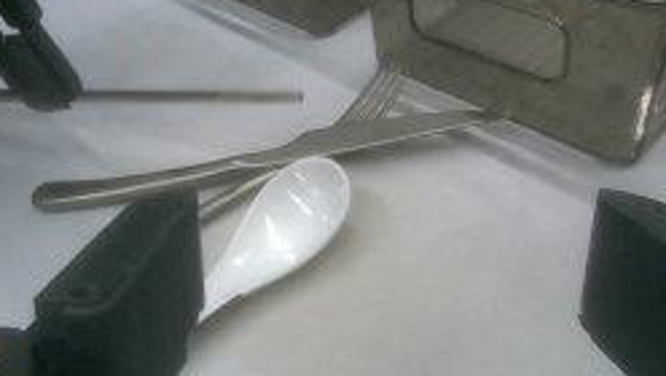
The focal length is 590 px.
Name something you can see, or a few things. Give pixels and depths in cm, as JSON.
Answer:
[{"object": "glossy white spoon", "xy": [275, 224], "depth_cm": 24.5}]

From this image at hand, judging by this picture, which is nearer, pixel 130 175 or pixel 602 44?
pixel 602 44

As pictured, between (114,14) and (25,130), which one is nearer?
(25,130)

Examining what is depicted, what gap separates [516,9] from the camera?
0.777 feet

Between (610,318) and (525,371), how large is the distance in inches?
4.24

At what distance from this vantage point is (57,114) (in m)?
0.35

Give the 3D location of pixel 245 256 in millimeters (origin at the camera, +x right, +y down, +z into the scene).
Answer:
(-35, 28, 237)

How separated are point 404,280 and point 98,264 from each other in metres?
0.16

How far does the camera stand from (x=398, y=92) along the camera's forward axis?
1.020 ft

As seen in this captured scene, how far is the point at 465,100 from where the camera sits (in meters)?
0.29

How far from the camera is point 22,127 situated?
1.123 ft

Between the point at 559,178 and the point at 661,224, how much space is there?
17.5cm

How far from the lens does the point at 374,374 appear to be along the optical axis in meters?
0.20

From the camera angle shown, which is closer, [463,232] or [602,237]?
[602,237]

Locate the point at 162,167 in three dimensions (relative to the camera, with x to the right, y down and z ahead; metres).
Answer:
(-0.086, -0.010, 0.297)

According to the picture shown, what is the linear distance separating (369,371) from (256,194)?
0.10 meters

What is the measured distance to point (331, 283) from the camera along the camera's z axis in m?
0.23

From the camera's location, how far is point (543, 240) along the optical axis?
229mm
